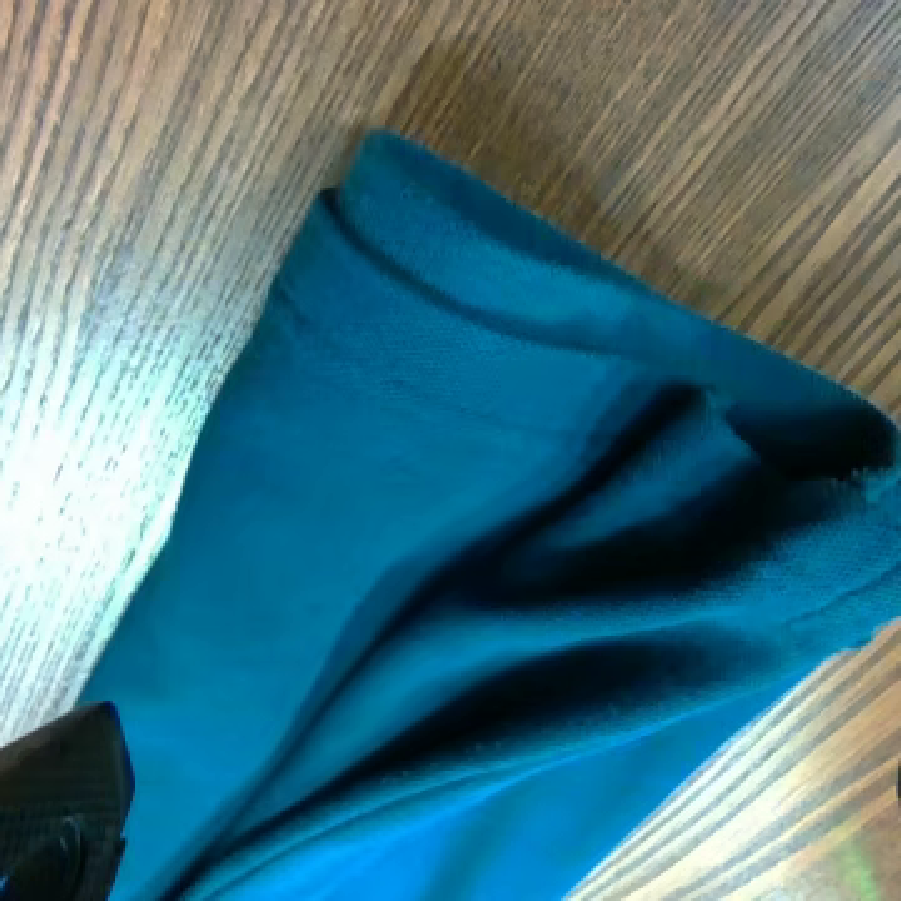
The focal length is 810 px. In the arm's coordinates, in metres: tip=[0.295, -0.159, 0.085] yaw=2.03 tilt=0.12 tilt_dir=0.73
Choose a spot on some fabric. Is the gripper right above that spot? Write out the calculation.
Fabric: at (549, 521)
Spot straight below the gripper: (522, 419)
Error right in the picture ≈ 0.006 m
Error up in the picture ≈ -0.028 m
Picture right, in the arm's axes = (cos(yaw), sin(yaw)) = (cos(2.03), sin(2.03)) = (-0.443, 0.896)
Picture up, in the arm's axes = (-sin(yaw), cos(yaw)) = (-0.896, -0.443)
Move = error right × picture right + error up × picture up = 0.006 × (-0.443, 0.896) + (-0.028) × (-0.896, -0.443) = (0.022, 0.018) m
New position = tip + move = (0.295, -0.159) + (0.022, 0.018) = (0.317, -0.141) m
Length of the move = √(0.022² + 0.018²) = 0.028 m
Lined up (within 0.02 m)? 0.028 ≥ 0.02, so no
